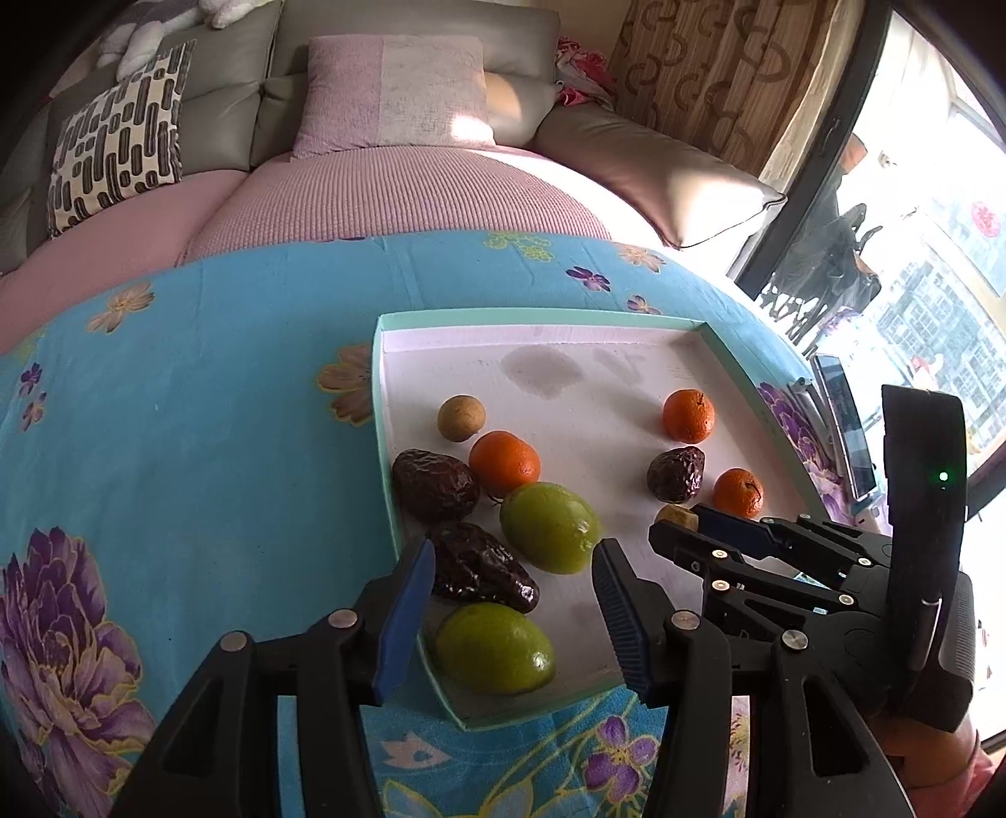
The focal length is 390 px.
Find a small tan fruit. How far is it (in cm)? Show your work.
Location: (463, 413)
Endpoints: (439, 432), (481, 402)
Span in the image = sqrt((481 - 439)^2 + (432 - 402)^2) = 52 px
True span ≈ 2.7 cm
Depth = focal length * true span / span in the image = 390 * 2.7 / 52 = 20.2 cm
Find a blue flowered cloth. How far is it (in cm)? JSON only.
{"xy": [190, 476], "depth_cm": 16.3}
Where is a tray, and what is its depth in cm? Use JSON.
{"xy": [581, 384], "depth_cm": 26.5}
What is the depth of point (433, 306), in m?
0.28
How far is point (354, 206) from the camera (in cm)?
37.5
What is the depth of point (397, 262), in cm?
31.0
